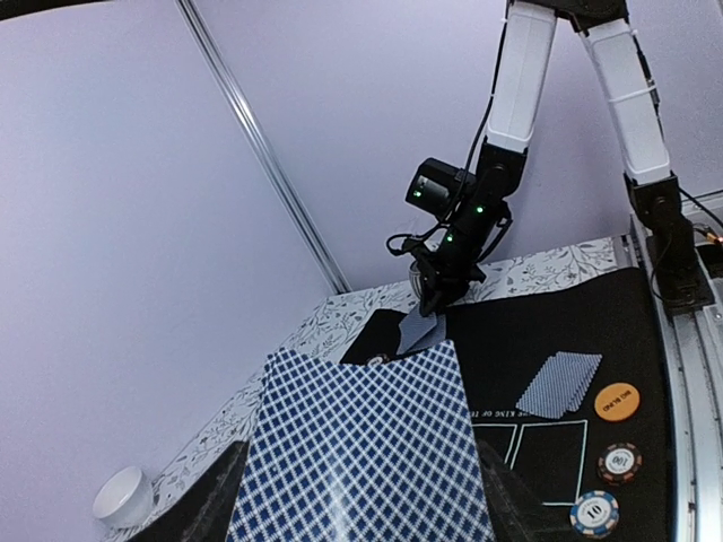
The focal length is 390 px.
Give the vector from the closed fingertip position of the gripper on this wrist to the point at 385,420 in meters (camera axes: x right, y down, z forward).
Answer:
(0.007, -0.010, 0.004)

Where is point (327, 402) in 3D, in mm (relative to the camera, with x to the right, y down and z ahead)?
(-9, 39, 105)

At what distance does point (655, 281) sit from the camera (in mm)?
413

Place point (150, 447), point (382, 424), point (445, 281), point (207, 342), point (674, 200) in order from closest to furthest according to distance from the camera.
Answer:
point (382, 424) → point (674, 200) → point (445, 281) → point (150, 447) → point (207, 342)

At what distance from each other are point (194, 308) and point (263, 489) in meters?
0.717

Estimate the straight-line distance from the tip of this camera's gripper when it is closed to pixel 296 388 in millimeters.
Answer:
29

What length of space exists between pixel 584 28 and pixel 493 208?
0.246m

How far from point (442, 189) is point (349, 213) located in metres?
0.459

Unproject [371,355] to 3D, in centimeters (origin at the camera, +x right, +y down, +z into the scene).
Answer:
(2.1, 14.8, 62.7)

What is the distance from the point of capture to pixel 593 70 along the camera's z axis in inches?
20.04

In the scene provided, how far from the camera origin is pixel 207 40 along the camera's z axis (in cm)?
82.1

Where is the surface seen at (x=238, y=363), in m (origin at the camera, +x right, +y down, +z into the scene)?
(-0.255, 0.207, 0.778)

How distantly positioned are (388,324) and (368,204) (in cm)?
31.6

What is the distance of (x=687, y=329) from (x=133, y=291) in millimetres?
850

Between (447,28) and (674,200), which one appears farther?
(447,28)

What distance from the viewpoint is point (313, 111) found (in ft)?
2.685

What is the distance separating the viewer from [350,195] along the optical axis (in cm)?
89.0

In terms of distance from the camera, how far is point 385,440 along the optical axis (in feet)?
0.300

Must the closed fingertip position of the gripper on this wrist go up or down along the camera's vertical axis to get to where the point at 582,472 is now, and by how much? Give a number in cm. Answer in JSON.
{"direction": "down", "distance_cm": 13.3}

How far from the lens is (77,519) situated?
0.433 meters

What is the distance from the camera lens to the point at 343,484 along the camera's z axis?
81 mm

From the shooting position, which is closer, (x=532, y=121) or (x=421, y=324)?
(x=532, y=121)

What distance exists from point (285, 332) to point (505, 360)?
56.2 cm

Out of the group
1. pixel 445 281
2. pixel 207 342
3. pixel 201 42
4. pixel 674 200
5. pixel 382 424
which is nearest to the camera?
pixel 382 424

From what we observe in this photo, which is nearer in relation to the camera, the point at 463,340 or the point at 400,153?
the point at 463,340

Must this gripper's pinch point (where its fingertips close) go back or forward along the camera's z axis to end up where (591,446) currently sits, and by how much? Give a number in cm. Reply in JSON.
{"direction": "forward", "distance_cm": 19.5}

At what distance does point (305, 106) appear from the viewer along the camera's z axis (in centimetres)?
82.2
